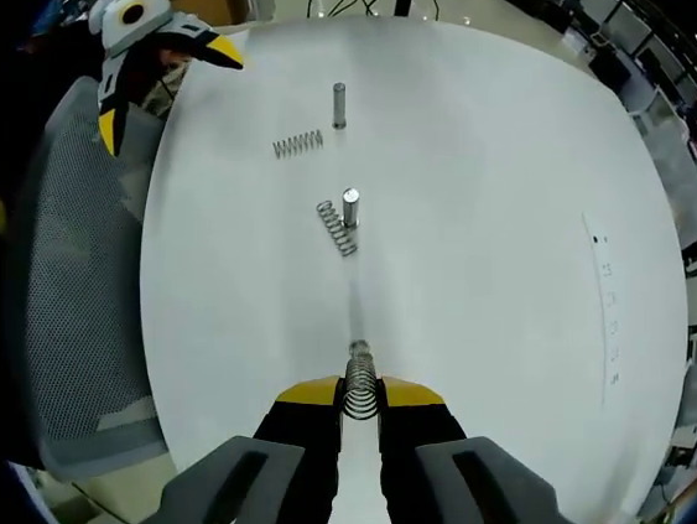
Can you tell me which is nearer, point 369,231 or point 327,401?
point 327,401

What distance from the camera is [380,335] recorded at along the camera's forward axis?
220 mm

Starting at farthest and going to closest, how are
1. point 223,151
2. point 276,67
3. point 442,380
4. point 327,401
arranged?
point 276,67 > point 223,151 > point 442,380 > point 327,401

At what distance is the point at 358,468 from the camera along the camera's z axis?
0.627 ft

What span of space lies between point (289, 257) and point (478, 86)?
36.4cm

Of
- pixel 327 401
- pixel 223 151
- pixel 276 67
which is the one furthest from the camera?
pixel 276 67

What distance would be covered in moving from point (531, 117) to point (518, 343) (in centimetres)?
33.6

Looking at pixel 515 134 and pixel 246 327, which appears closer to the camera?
pixel 246 327

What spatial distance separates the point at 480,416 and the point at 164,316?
0.336 m

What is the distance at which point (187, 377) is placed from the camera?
0.206 m

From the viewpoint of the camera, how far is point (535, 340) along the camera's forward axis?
0.218 meters

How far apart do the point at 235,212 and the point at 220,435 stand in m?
0.225

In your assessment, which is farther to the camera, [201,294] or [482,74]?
[482,74]

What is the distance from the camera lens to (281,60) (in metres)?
0.295

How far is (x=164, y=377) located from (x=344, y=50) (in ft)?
1.594

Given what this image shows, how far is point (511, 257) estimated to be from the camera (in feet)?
0.777

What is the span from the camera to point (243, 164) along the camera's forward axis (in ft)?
0.831

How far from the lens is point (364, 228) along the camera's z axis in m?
0.240

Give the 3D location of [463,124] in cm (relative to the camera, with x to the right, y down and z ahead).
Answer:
(14.2, -17.2, 27.2)

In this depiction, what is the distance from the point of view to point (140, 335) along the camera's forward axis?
0.720 feet

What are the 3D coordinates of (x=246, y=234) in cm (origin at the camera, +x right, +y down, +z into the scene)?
(-9.7, -2.6, 23.7)

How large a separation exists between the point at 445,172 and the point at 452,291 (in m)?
0.126

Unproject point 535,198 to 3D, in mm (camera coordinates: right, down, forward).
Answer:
(227, -78, 254)
